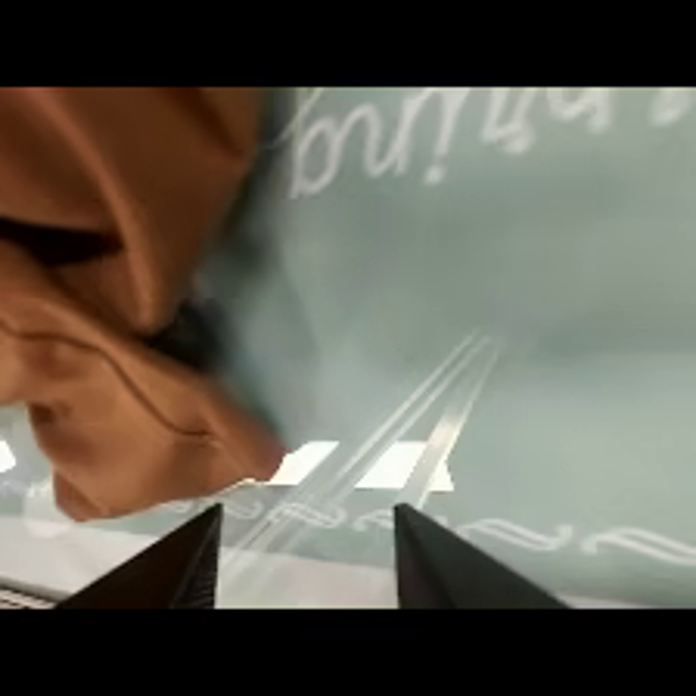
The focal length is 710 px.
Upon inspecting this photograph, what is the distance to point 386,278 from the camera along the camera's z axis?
180 millimetres

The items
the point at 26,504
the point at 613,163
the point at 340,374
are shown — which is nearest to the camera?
the point at 613,163

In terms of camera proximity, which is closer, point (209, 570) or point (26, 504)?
point (209, 570)

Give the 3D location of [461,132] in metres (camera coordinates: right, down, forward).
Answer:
(0.034, -0.055, 0.152)

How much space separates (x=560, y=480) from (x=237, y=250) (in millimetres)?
107

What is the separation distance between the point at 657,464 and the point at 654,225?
56 millimetres

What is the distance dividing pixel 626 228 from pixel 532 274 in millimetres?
22

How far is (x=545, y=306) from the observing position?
6.32 inches

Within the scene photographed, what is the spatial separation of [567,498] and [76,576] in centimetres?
27.6

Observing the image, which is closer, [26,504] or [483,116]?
[483,116]

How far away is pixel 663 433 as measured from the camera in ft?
0.524

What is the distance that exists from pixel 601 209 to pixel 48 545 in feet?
1.060

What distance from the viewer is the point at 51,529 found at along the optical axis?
0.363m

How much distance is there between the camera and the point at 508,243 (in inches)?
6.23

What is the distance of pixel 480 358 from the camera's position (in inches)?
6.94

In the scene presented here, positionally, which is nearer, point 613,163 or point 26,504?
point 613,163

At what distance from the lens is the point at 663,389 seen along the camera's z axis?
0.155m

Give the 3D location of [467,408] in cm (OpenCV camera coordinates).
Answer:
(4.3, 0.6, 18.5)

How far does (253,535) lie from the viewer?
0.873 ft

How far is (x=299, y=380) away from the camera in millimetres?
213

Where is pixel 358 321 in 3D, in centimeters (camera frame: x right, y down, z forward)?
(1.5, -1.7, 19.1)

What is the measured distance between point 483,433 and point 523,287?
43 mm

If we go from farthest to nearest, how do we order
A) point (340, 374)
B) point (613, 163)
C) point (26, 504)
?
point (26, 504) → point (340, 374) → point (613, 163)
